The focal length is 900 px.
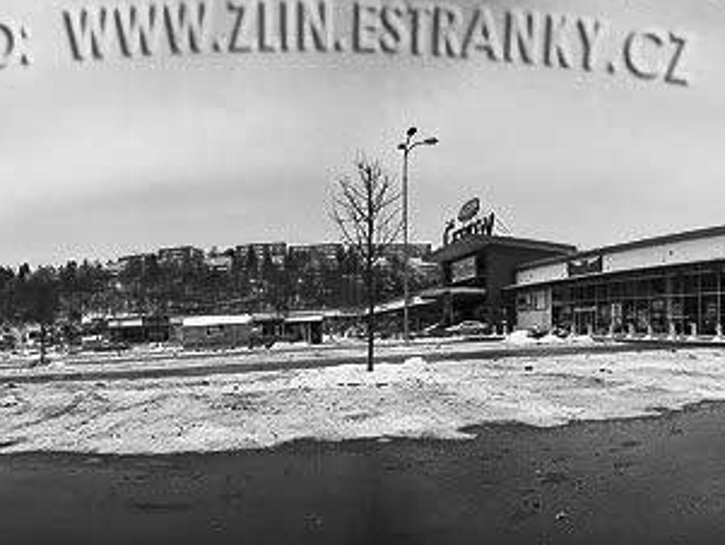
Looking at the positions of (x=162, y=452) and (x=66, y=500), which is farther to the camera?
(x=162, y=452)

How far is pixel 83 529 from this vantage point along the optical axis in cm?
720

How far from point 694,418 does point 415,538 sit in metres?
8.25

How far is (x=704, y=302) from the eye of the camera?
51.4 meters

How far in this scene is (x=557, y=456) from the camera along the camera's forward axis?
1013 cm

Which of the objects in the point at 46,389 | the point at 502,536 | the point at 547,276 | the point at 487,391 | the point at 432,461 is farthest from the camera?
the point at 547,276

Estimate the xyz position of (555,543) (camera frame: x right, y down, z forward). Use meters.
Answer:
(1.39, 1.95, 6.44)

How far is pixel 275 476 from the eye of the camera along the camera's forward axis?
9350mm

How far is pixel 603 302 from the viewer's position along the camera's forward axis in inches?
2418

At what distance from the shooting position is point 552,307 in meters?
68.7

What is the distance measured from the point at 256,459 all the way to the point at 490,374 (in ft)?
39.5

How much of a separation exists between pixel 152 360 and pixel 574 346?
18.8 meters

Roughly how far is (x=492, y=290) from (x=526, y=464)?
66739 millimetres

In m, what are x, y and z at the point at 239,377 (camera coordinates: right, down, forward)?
(-3.14, 2.70, 23.46)

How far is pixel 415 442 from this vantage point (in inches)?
449

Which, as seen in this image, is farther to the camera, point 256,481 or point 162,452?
point 162,452

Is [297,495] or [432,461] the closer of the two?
[297,495]

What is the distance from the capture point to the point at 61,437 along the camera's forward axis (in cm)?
1284

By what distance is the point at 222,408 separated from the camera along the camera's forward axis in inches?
614

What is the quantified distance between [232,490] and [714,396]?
1100 cm

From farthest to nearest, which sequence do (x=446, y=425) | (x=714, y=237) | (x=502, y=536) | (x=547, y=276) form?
(x=547, y=276) → (x=714, y=237) → (x=446, y=425) → (x=502, y=536)

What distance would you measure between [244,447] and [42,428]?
4.34m

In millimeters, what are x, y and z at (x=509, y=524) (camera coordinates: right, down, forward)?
(1159, 1972, 7035)
